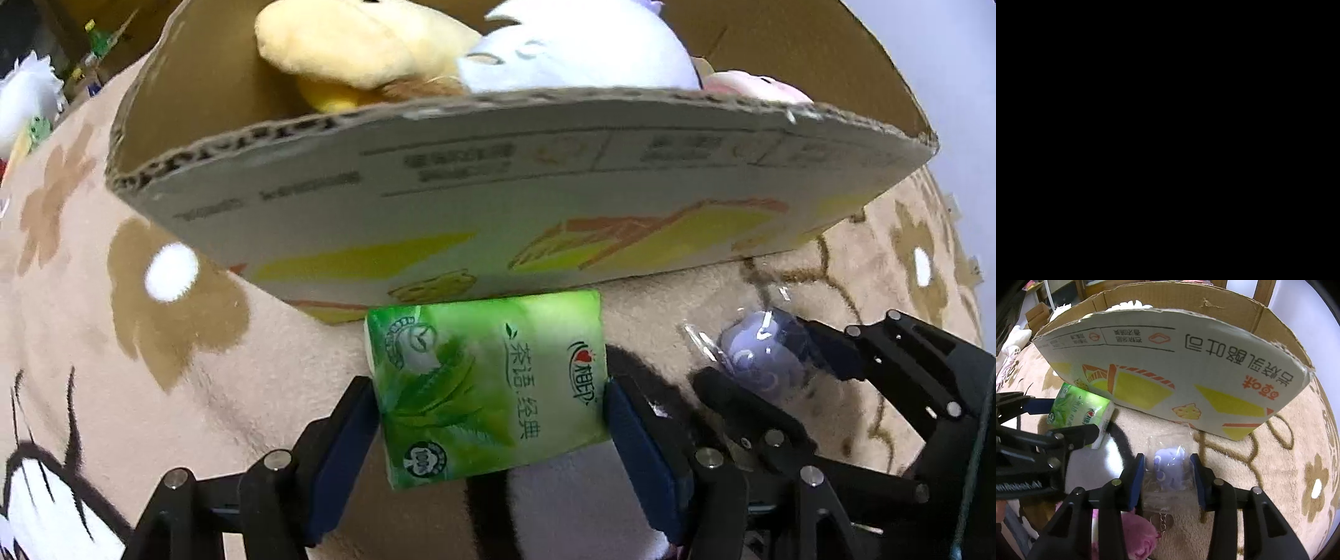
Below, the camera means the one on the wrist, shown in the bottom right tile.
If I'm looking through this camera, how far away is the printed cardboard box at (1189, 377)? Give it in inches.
2.8

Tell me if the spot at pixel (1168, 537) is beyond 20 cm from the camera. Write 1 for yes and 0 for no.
0

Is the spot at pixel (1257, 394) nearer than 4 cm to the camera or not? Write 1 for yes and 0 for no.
0

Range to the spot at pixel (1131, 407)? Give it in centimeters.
14.2

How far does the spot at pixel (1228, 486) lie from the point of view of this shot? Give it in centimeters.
6.9

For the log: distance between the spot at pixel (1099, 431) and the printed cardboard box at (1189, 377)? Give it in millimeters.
94

